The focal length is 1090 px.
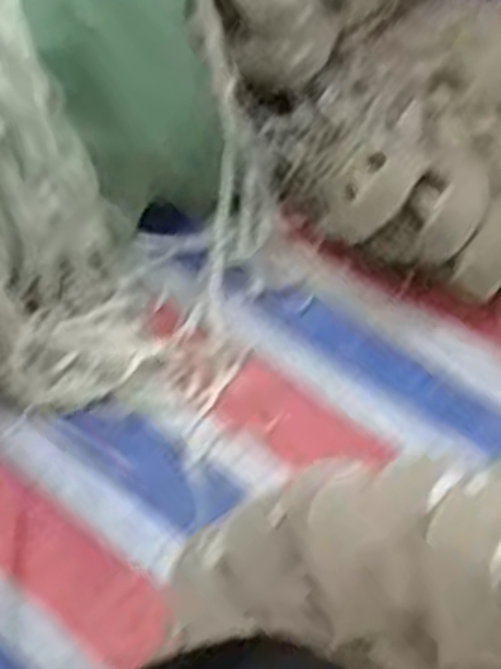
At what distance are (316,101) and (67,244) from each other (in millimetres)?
328

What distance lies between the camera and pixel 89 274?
107.1cm

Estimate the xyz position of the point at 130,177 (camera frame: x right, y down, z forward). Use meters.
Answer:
(-0.111, -0.146, 1.003)

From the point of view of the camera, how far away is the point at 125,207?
3.377ft

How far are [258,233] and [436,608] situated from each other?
66.2cm

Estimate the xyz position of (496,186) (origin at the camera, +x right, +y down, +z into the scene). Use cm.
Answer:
(22.7, -13.8, 103.2)

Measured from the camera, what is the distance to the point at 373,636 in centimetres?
60.2

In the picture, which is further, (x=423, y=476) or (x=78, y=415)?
(x=78, y=415)

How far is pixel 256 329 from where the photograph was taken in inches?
42.96

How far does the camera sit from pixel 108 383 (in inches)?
40.69

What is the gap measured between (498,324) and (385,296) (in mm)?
110

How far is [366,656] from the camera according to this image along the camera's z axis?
60.0cm

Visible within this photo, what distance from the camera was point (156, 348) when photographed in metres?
1.06

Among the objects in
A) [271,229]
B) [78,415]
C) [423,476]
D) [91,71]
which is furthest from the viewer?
[271,229]

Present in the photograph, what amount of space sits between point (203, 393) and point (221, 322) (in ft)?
0.27

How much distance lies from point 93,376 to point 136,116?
0.25m

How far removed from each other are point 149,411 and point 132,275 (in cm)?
15.0

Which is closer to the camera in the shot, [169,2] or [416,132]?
[169,2]

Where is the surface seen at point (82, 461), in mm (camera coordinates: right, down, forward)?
(-154, 116, 1004)

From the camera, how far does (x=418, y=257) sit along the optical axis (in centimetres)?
103.3

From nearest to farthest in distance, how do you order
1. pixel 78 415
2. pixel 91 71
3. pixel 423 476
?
pixel 423 476
pixel 91 71
pixel 78 415

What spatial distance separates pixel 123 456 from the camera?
1014mm

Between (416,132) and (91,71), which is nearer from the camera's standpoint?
(91,71)
